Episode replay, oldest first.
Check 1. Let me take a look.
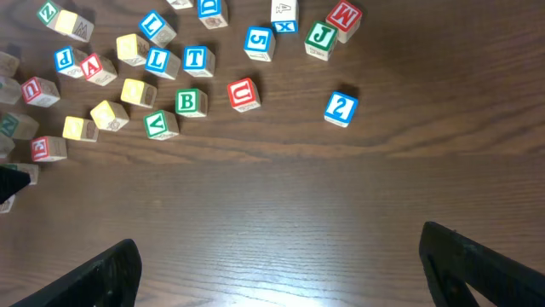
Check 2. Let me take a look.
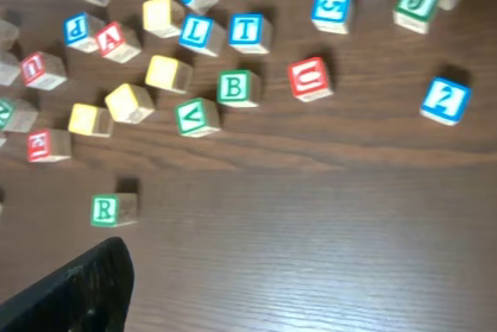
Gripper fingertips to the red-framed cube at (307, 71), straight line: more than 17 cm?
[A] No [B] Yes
B
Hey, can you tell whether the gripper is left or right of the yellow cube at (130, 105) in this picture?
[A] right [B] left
A
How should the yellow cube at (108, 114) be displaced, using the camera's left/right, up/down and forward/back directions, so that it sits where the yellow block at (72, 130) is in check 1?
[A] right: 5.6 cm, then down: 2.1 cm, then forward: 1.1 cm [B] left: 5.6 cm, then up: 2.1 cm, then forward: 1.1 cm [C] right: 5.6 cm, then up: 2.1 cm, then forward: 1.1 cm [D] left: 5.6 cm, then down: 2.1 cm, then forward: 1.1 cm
D
